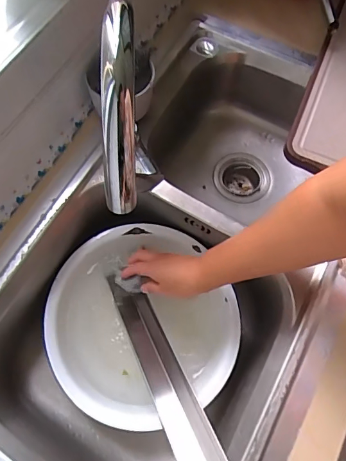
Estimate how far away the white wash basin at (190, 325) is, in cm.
65.0
